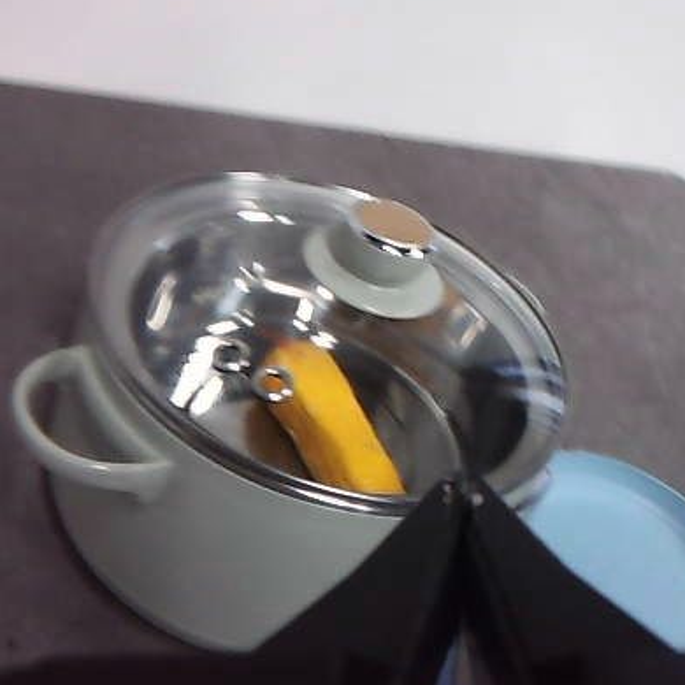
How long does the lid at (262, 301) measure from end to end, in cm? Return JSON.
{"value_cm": 22.9}
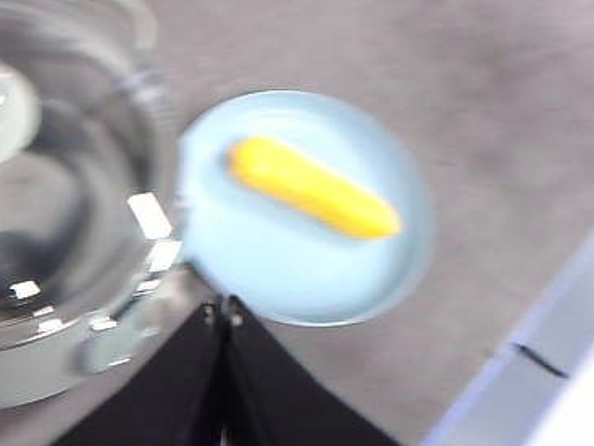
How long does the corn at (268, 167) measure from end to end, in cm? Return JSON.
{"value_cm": 14.2}
